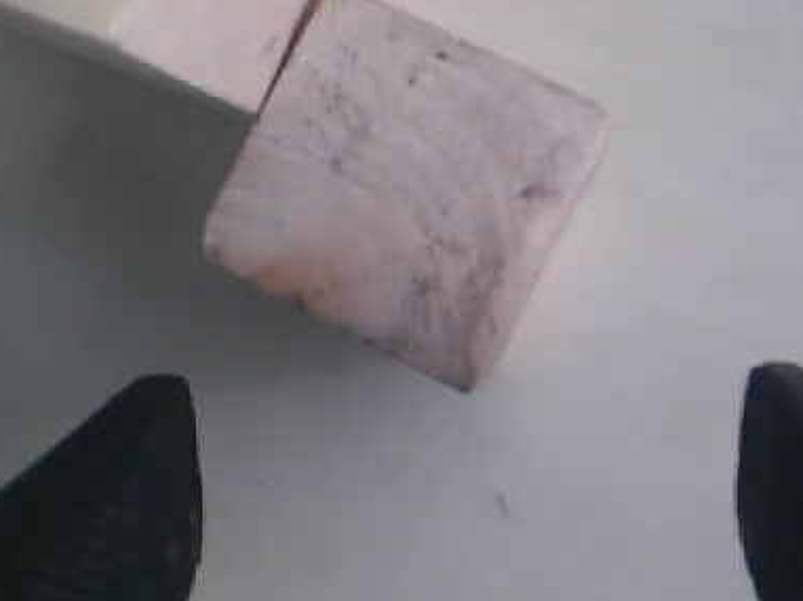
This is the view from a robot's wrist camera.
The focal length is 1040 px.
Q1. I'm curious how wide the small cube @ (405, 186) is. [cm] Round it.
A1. 4 centimeters

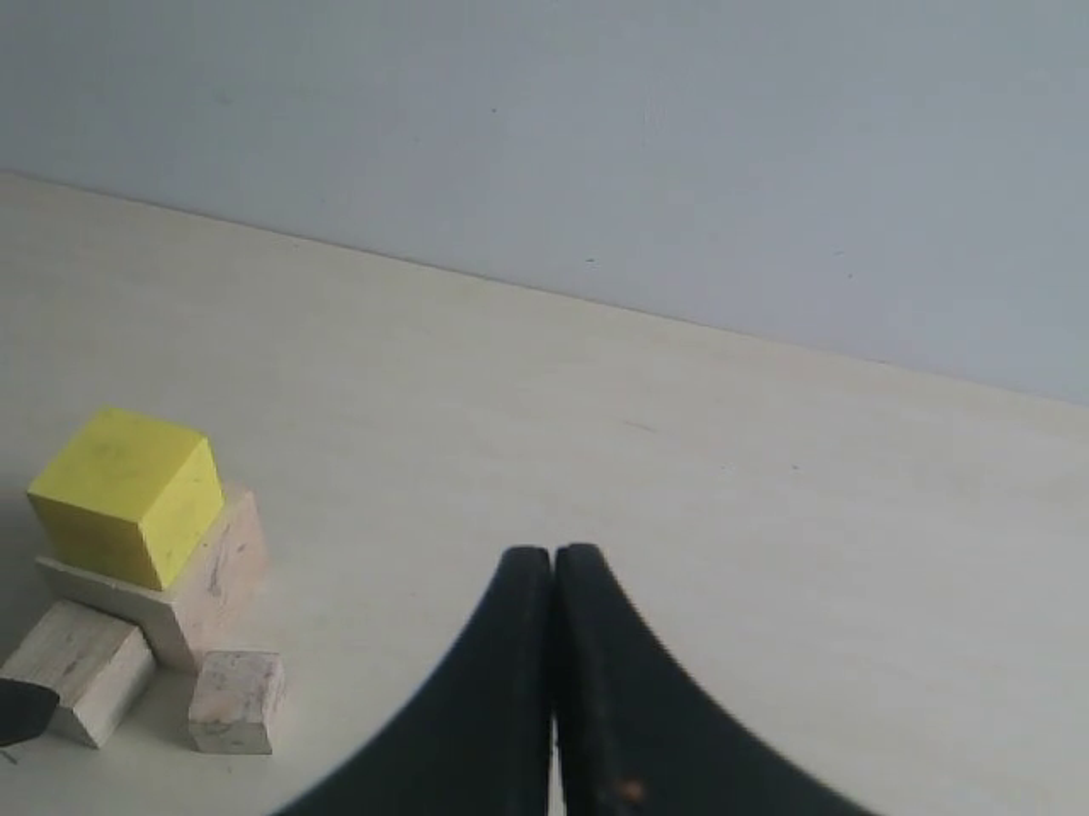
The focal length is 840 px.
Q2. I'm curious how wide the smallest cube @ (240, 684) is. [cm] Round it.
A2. 4 centimeters

